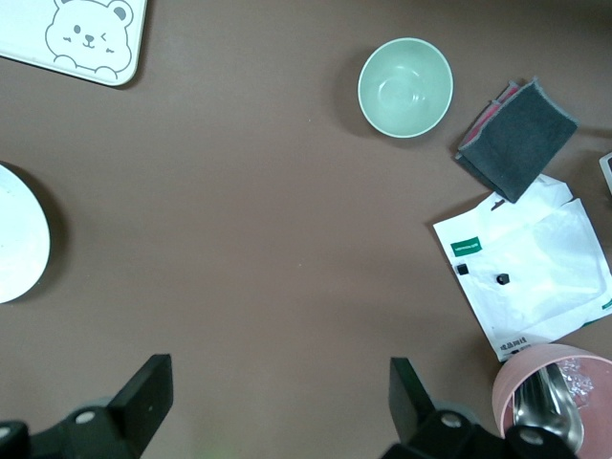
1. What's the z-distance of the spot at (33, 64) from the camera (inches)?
19.9 in
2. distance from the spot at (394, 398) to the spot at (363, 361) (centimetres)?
49.1 cm
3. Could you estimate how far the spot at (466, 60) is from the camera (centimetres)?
50.7 cm
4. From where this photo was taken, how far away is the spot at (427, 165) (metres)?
0.538 m
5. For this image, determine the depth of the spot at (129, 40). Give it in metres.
0.499 m
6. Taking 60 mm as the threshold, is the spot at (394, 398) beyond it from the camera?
yes
